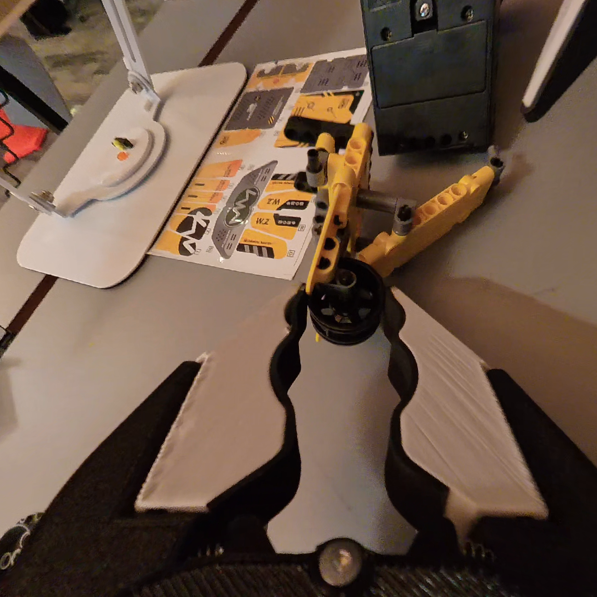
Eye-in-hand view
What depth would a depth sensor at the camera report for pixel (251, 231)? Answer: 24.8 cm
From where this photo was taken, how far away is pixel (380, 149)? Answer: 20.1 cm
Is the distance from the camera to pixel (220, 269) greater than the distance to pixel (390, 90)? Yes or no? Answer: Yes
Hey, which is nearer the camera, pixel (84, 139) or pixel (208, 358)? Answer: Pixel (208, 358)
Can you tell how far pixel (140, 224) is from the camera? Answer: 30.3 cm
